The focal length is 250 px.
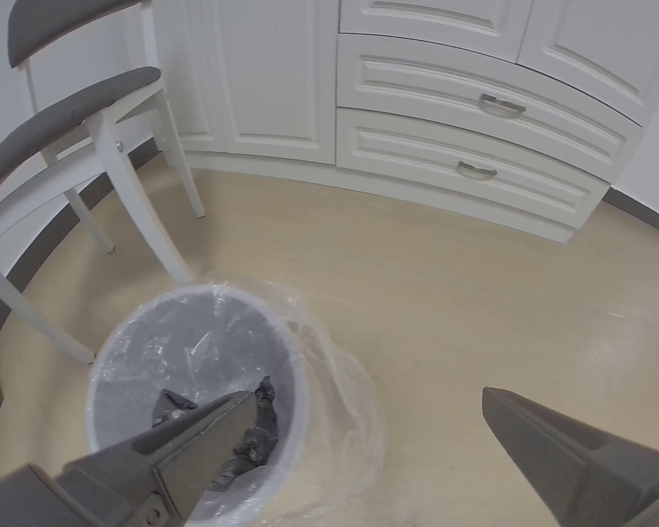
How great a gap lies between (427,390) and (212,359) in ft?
1.147

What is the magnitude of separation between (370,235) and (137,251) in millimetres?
683

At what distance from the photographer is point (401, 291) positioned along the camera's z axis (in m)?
0.527

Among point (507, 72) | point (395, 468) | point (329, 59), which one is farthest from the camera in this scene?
point (329, 59)

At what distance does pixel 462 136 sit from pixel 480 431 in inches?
25.49

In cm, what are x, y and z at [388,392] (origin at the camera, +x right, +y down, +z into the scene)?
(9.8, 22.5, 39.1)

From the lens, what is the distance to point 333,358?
222 millimetres

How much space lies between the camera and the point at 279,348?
221 millimetres

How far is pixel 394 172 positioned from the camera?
67.4 centimetres

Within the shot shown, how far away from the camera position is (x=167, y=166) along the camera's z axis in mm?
1001

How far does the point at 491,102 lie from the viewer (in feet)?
1.400

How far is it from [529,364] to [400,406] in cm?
29.4

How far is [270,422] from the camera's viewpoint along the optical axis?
218 mm

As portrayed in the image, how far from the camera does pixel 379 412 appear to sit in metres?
0.365

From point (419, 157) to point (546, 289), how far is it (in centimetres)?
50.0

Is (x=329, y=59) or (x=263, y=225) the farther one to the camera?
(x=263, y=225)

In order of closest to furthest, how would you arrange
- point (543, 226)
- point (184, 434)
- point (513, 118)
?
1. point (184, 434)
2. point (513, 118)
3. point (543, 226)

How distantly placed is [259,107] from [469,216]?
718 millimetres

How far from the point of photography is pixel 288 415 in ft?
0.639

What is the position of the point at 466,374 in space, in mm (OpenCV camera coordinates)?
(253, 210, 394)

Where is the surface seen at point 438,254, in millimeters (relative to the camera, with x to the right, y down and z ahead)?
(278, -24, 592)

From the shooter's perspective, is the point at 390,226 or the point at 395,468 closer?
the point at 395,468
